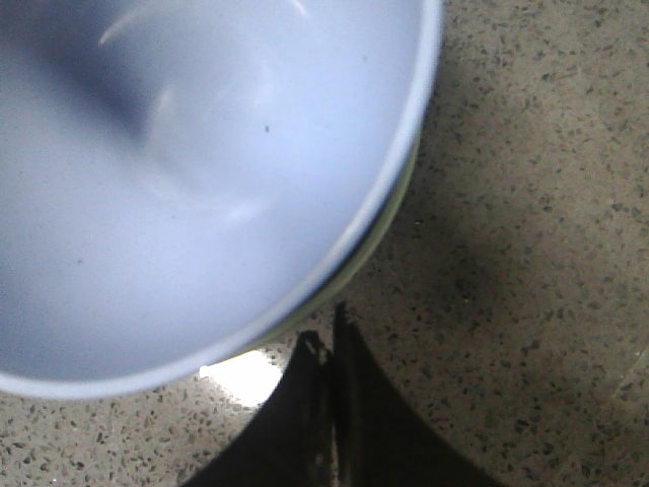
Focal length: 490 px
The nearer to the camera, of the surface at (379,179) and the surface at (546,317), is the surface at (379,179).
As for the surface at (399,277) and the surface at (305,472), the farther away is the surface at (399,277).
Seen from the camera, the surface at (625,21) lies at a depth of 17.3 centimeters.
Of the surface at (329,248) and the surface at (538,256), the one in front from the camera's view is the surface at (329,248).
